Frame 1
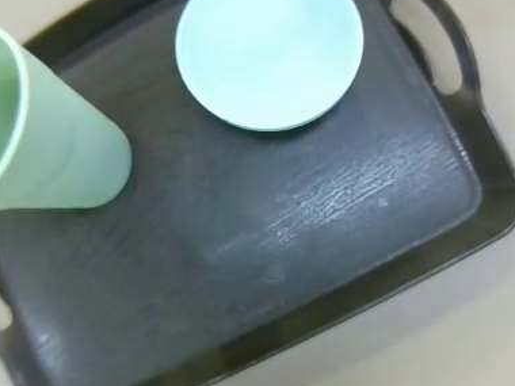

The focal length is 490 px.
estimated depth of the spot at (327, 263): 32.3 cm
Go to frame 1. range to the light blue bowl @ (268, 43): 28.2 cm
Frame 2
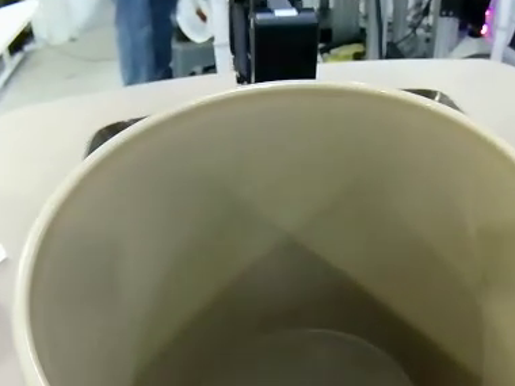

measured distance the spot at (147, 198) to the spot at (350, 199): 5.0 cm
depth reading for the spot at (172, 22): 193.8 cm
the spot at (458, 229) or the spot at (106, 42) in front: the spot at (458, 229)
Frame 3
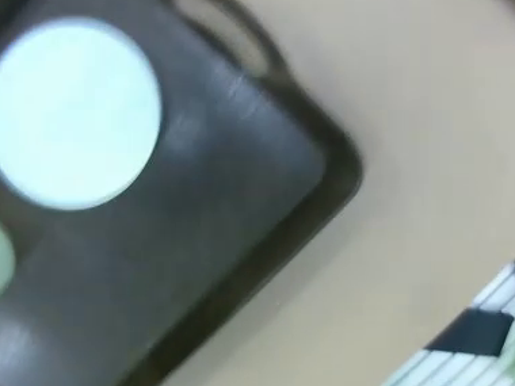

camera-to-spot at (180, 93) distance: 33.6 cm
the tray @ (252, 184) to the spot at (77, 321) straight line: 17.7 cm
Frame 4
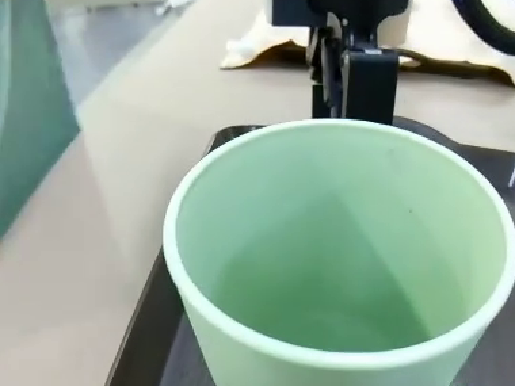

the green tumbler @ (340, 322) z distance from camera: 19.2 cm
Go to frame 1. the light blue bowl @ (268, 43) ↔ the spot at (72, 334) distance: 24.5 cm
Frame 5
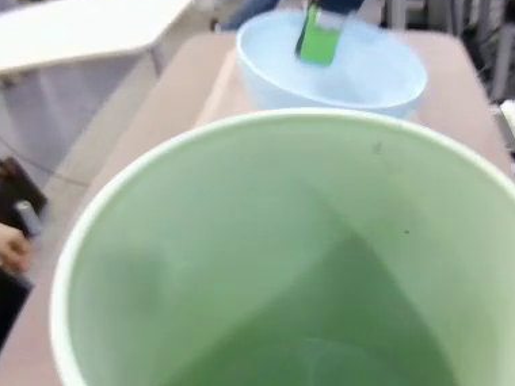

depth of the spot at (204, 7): 399.1 cm
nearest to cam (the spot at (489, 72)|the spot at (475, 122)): the spot at (475, 122)
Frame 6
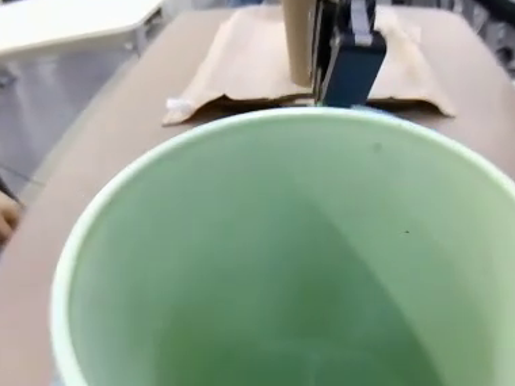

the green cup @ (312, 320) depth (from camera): 15.3 cm
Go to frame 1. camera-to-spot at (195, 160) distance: 33.5 cm
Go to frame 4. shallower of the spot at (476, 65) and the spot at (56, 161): the spot at (56, 161)
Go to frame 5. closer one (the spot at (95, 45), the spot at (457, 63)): the spot at (457, 63)
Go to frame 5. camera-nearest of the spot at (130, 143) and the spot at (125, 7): the spot at (130, 143)
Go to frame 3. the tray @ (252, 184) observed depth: 35.3 cm
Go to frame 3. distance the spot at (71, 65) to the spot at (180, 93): 8.3 cm
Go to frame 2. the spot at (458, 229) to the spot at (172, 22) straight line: 200.4 cm
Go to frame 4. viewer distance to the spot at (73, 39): 319.2 cm
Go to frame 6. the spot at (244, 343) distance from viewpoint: 15.2 cm
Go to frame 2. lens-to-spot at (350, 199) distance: 12.3 cm
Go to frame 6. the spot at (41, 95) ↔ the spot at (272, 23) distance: 266.0 cm
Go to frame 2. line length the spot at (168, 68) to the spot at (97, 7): 170.6 cm
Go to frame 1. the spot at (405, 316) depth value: 32.0 cm
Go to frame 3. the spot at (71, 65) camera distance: 27.7 cm
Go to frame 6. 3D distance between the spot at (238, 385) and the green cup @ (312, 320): 3.5 cm
